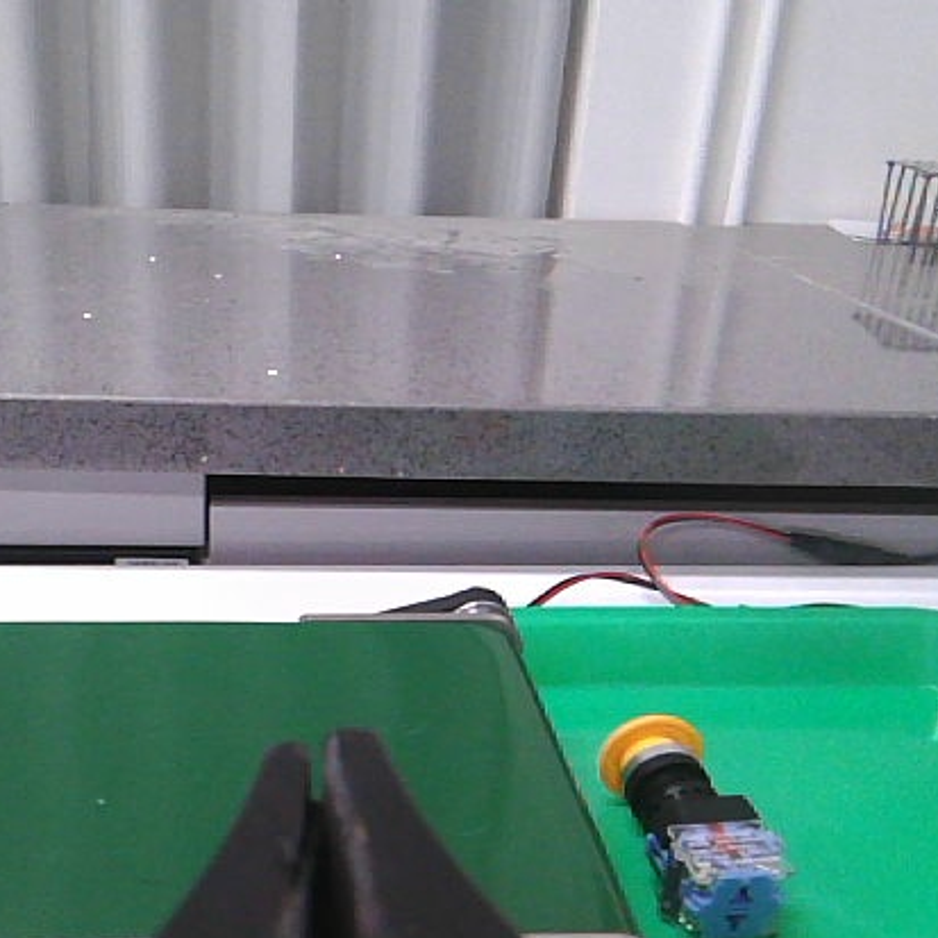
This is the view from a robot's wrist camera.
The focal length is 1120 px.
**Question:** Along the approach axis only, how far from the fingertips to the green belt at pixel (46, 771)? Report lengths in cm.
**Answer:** 17.1

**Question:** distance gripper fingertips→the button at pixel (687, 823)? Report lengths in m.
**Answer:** 0.272

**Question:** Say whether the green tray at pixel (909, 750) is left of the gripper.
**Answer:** no

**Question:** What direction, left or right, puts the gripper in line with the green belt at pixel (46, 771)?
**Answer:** left

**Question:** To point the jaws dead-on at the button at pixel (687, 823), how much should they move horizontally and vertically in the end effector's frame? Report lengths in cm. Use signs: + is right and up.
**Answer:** 11.4, -14.3

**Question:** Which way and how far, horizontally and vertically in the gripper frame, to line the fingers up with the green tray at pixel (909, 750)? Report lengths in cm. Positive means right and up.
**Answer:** 23.1, -17.1

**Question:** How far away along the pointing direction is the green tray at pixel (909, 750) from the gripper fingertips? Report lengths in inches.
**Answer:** 11.3

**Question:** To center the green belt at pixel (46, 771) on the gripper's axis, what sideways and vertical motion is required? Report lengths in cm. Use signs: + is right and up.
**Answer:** -7.8, -10.5

